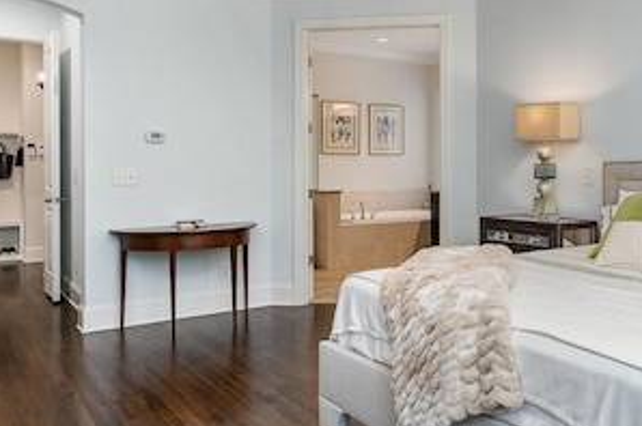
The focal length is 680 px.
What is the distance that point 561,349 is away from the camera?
1.85 metres

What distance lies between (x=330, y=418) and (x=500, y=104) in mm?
2982

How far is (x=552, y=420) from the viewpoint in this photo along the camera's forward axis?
1.88 m

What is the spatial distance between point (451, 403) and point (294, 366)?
2.08 meters

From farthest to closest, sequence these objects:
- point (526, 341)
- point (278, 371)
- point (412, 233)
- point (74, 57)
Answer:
1. point (412, 233)
2. point (74, 57)
3. point (278, 371)
4. point (526, 341)

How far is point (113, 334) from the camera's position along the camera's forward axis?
505 centimetres

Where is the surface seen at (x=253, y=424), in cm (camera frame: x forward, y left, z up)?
(321, 28, -95)

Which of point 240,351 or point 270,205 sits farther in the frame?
point 270,205

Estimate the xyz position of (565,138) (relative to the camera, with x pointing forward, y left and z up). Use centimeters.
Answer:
(434, -165, 50)

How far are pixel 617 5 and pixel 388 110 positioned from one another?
503cm

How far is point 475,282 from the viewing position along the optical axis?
225 cm

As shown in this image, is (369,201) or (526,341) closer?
(526,341)

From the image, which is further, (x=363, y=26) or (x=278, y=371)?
(x=363, y=26)

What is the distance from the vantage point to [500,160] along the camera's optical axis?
16.6 feet

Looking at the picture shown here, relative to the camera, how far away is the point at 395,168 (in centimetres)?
912

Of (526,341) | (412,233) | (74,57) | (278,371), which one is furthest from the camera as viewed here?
(412,233)

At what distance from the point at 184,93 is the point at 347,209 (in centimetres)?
378

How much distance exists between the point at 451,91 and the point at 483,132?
1.41ft

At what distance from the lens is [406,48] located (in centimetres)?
835

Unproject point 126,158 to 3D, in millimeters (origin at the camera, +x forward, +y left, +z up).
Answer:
(5225, 1369, 411)

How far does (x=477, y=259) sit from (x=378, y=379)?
61 cm

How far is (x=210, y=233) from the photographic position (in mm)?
5035

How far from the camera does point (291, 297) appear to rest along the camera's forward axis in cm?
575
